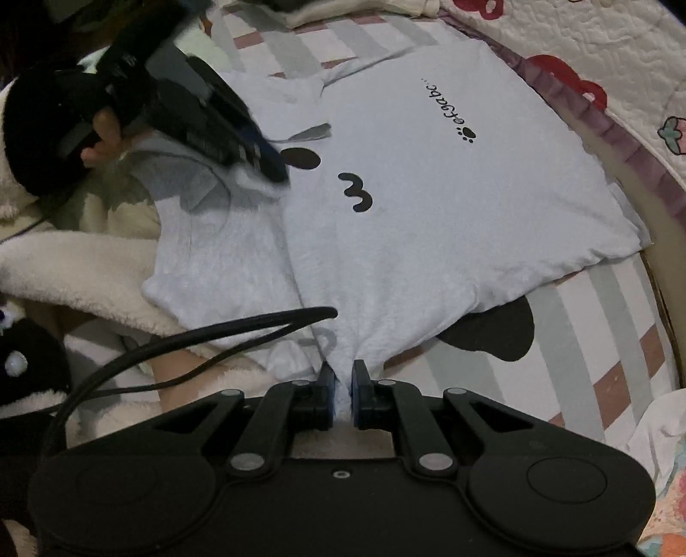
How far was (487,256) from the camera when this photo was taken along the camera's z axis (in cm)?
33.8

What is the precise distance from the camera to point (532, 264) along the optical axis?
0.337 meters

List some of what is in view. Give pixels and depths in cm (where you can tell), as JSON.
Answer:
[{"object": "fluffy cream sleeve", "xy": [86, 257]}, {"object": "white T-shirt", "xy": [429, 214], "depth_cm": 34.9}, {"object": "black cable", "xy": [172, 343]}, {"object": "striped bed sheet", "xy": [600, 343], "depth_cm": 31.4}]

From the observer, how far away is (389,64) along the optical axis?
43.4 cm

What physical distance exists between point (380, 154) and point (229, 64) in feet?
1.119

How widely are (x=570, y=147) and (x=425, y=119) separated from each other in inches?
11.02

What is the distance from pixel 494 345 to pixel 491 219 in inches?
6.01

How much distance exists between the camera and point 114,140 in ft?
0.586

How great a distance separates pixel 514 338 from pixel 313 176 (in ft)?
0.960

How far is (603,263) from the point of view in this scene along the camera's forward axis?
34.6 centimetres

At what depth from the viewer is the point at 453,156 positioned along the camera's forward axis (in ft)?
1.235

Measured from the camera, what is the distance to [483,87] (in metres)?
0.431

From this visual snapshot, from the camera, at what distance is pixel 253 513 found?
4.3 cm

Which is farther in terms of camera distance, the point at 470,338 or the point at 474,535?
the point at 470,338

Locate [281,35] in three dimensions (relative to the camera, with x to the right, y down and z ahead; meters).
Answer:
(-0.122, -0.522, 0.469)

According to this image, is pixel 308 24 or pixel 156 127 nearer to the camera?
pixel 156 127

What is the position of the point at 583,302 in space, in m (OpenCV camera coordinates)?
(0.313, 0.007, 0.329)

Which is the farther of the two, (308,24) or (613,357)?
(308,24)
